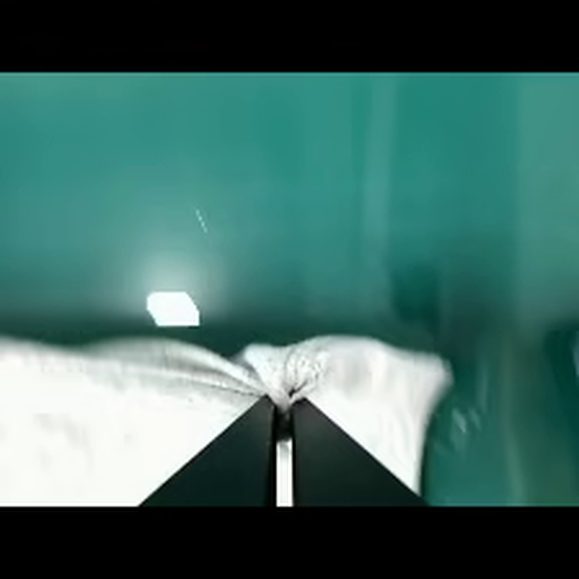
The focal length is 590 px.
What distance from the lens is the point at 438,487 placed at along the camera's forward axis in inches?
10.53

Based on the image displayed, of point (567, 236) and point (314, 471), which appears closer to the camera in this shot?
point (314, 471)

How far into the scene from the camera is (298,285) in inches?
10.67

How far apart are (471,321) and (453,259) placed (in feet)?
0.093

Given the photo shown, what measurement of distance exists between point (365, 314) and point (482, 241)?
0.193ft

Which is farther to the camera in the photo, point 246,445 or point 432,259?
point 432,259

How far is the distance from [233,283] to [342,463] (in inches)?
6.49

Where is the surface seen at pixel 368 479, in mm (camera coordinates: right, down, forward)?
(22, 30, 111)

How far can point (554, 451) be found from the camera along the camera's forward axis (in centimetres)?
25.8

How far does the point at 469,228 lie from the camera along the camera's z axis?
259mm

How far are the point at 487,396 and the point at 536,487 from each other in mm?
45

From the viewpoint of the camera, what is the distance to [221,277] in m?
0.275

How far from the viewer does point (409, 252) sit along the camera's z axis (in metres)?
0.264

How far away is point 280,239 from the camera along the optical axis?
10.69 inches

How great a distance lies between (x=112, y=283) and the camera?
0.926ft

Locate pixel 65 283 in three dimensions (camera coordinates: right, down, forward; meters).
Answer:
(-0.089, -0.019, 0.286)

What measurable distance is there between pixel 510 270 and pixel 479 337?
3.2 cm

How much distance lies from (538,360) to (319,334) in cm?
9.5

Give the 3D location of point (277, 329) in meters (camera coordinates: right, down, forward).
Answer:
(0.012, 0.004, 0.273)

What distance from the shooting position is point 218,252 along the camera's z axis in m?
0.275

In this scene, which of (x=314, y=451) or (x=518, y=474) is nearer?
(x=314, y=451)
